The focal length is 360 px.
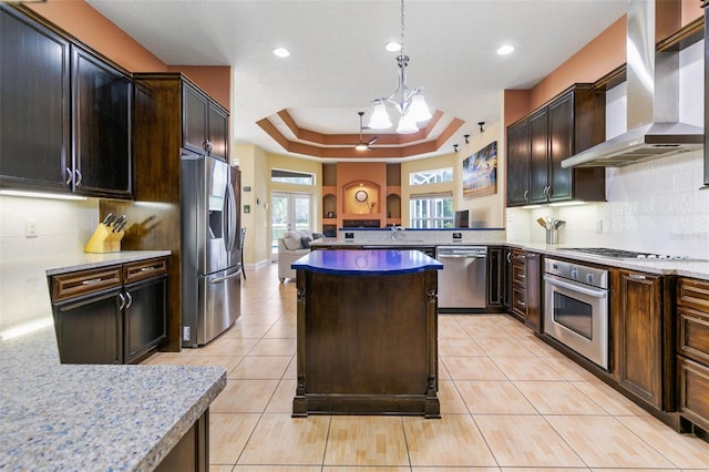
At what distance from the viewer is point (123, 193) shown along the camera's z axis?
9.87ft

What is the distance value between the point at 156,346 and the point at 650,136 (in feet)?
13.5

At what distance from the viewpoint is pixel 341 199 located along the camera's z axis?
10.6 m

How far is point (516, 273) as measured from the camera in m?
4.18

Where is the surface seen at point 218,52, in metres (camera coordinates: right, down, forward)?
(-1.48, -1.99, 3.88)

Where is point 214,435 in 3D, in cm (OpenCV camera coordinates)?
(-77, 110, 196)

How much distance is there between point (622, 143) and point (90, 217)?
14.0 feet

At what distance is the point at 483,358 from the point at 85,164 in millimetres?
3492

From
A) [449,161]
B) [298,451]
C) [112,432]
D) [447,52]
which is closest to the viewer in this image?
[112,432]

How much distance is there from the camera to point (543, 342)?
137 inches

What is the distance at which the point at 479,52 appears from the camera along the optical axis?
390 cm

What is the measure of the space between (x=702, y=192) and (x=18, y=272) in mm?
4310

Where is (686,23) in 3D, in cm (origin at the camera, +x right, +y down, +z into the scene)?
(235, -150, 253)

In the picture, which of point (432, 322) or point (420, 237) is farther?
point (420, 237)

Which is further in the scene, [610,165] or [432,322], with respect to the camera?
[610,165]

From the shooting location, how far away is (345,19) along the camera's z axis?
10.7 ft

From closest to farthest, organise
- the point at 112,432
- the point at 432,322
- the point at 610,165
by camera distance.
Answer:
1. the point at 112,432
2. the point at 432,322
3. the point at 610,165

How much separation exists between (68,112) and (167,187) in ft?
2.88

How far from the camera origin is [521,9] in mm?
3117

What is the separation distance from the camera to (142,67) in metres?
3.75

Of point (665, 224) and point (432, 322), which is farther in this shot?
point (665, 224)

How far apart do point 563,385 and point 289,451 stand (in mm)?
1993

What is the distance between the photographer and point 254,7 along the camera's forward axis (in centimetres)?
306
